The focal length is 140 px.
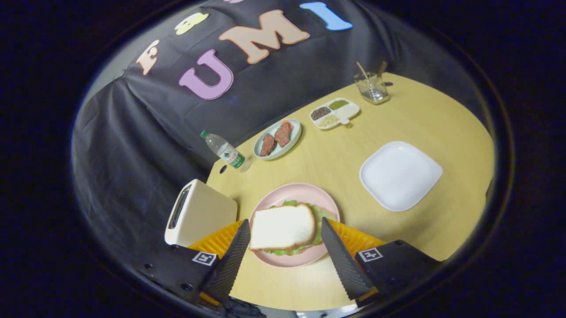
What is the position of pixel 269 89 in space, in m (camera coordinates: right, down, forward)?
(-0.094, -0.465, 0.683)

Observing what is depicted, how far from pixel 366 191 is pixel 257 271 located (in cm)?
30.8

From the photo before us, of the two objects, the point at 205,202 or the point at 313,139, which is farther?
the point at 313,139

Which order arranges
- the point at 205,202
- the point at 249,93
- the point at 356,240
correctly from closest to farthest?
the point at 356,240, the point at 205,202, the point at 249,93

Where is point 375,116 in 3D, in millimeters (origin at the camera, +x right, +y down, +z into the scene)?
(274, -171, 367)

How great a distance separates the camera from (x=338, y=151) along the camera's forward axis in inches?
14.31

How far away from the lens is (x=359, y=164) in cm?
29.7

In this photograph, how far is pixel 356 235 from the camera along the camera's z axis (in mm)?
98

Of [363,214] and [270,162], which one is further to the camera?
[270,162]

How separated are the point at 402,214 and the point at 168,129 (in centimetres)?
122.3

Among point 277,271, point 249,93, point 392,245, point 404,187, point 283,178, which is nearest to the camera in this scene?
point 392,245

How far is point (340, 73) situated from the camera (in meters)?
0.599

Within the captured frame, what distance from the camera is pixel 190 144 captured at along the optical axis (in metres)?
0.839

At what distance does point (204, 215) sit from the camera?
0.935 ft

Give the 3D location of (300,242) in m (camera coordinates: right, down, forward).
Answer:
(0.020, 0.138, 0.194)

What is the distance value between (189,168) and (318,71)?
1051mm

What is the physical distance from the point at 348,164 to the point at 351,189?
0.076 meters

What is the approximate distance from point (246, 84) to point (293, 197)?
71.0 centimetres

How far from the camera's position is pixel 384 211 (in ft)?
0.625

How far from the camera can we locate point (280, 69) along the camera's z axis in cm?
59.6

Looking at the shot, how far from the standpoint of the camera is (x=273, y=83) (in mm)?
657

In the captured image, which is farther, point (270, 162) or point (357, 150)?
point (270, 162)

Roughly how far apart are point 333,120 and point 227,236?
1.500 feet
